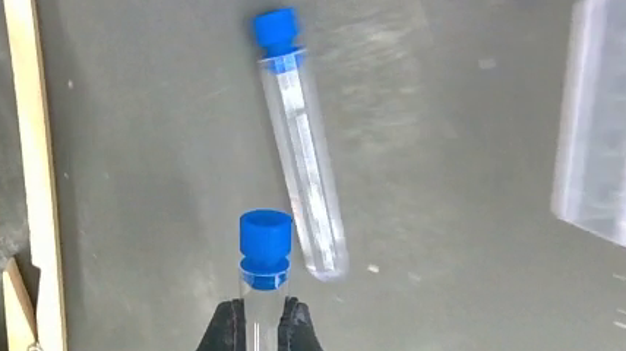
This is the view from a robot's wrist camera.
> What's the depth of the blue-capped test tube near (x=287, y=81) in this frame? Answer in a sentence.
The range from the camera to the blue-capped test tube near (x=287, y=81) is 179 millimeters.
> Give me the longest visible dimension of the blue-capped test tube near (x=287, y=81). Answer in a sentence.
Physically, the blue-capped test tube near (x=287, y=81) is about 91 millimeters in length.
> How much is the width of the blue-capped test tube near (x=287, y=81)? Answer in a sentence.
To grasp the blue-capped test tube near (x=287, y=81), the gripper must open about 16 millimeters.
